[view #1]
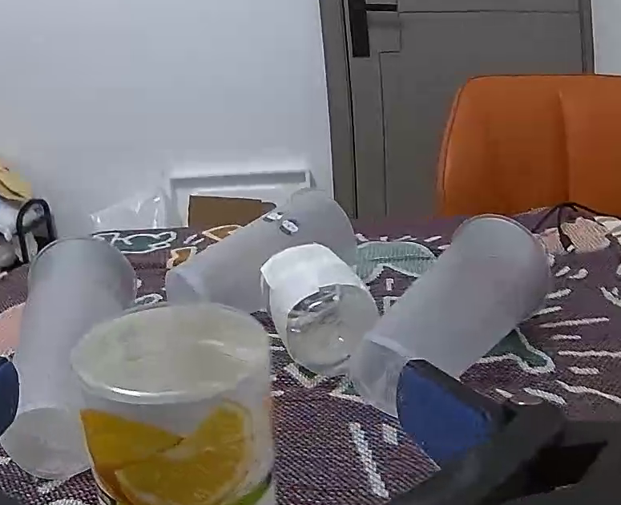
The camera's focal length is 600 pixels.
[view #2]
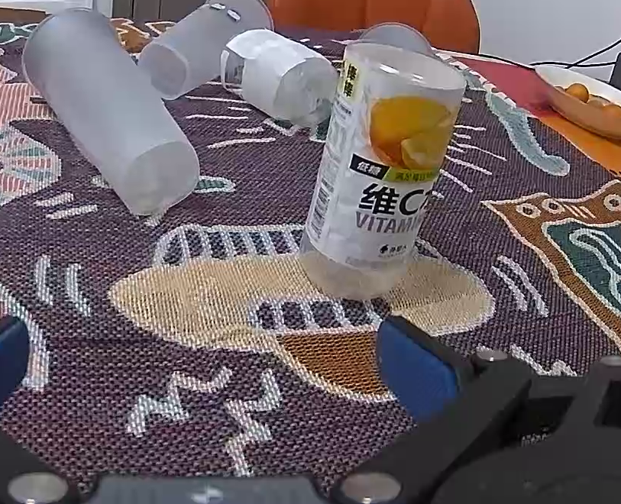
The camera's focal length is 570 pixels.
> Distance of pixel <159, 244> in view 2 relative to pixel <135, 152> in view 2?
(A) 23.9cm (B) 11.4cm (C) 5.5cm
C
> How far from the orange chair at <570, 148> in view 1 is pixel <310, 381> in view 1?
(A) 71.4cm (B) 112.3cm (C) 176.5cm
A
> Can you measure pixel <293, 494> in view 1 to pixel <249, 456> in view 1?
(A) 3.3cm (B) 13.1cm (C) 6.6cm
B
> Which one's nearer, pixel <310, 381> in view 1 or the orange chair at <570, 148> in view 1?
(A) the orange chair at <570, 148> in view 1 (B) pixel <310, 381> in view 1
B
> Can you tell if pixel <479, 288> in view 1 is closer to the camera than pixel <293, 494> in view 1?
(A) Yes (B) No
B
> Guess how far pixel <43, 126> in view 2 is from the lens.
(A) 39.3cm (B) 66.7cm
A
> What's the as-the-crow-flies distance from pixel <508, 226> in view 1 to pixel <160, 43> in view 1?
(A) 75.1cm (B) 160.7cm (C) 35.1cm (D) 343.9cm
B
